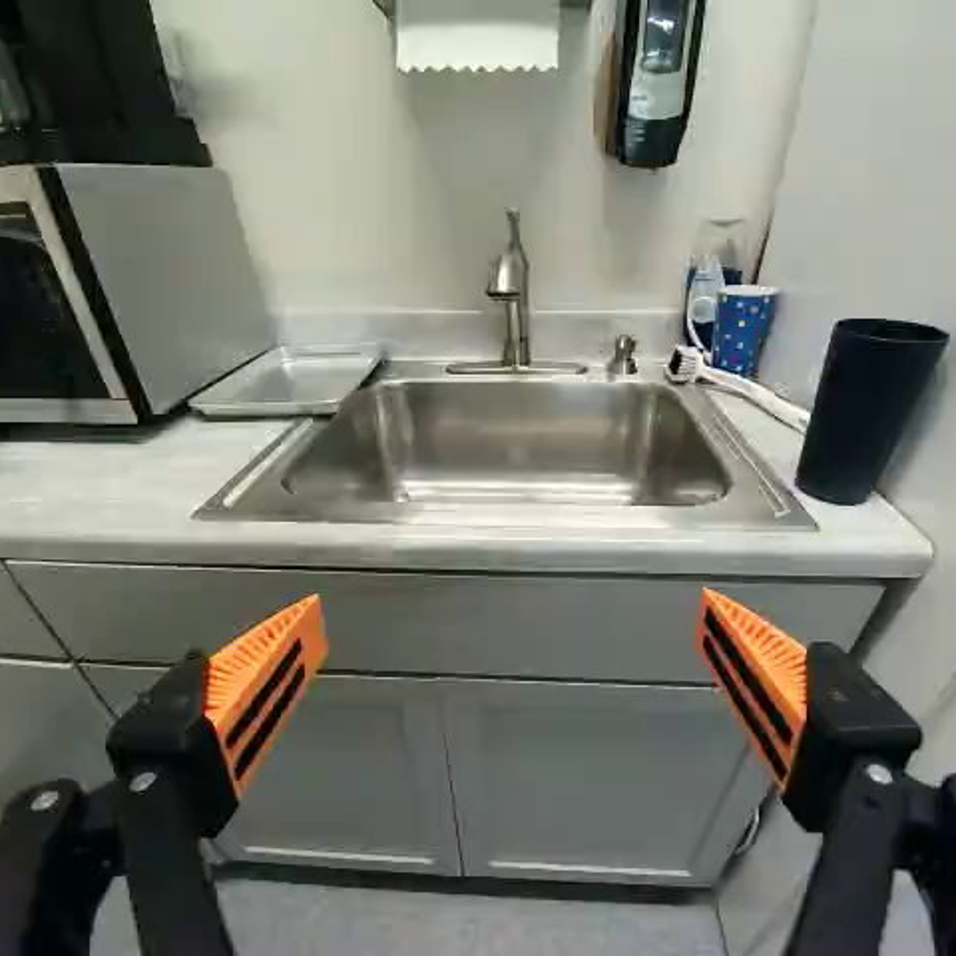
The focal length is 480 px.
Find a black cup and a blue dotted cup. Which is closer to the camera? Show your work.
Black cup: pixel (869, 409), depth ≈ 43.8 cm
Blue dotted cup: pixel (741, 331), depth ≈ 76.4 cm
Comparison: 43.8 < 76.4
Closer: black cup
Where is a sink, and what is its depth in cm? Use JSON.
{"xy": [510, 443], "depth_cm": 90.1}
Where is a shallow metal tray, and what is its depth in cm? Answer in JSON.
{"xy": [291, 379], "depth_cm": 85.4}
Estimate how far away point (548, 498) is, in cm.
88.7
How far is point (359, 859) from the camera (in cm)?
85.7
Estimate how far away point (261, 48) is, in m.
0.74
